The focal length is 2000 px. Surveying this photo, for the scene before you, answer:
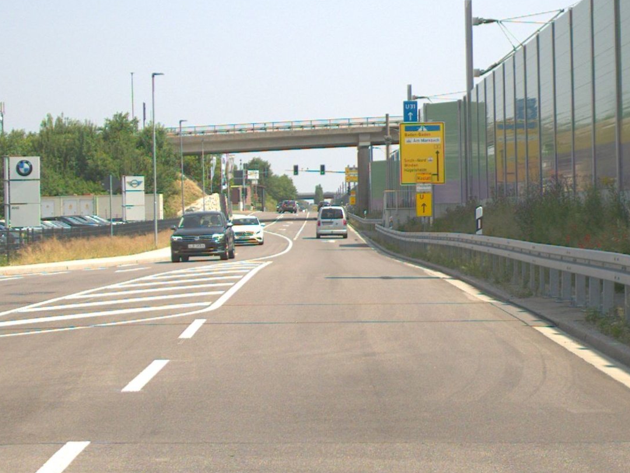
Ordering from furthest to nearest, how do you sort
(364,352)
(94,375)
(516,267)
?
(516,267) → (364,352) → (94,375)

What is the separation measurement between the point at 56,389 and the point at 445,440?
14.6 ft

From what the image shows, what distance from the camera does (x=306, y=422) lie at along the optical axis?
1290 cm

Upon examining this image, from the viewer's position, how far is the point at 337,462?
10960 millimetres

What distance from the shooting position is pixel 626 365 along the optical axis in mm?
17319

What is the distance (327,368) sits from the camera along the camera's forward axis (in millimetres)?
17017

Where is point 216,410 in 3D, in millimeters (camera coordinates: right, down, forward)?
(-671, 1174, 13653)

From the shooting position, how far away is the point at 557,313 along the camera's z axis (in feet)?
79.9

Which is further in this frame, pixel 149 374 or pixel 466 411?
pixel 149 374

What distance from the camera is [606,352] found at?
61.9 ft

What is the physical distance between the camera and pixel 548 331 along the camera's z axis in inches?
837

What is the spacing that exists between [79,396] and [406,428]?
310cm

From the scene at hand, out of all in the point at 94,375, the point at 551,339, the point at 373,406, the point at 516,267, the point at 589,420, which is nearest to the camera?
the point at 589,420

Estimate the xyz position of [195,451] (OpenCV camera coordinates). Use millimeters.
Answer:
(-672, 1204, 11294)

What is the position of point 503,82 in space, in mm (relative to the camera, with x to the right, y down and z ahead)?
(7137, -5797, 75344)

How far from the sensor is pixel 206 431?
1232 cm

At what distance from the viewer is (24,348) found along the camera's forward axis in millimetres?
19896

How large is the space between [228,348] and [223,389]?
4238 mm

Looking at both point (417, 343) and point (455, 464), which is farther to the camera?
point (417, 343)

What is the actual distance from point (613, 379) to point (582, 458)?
4.98 m

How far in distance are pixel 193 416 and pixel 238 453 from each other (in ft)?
6.63

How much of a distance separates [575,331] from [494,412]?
8274mm
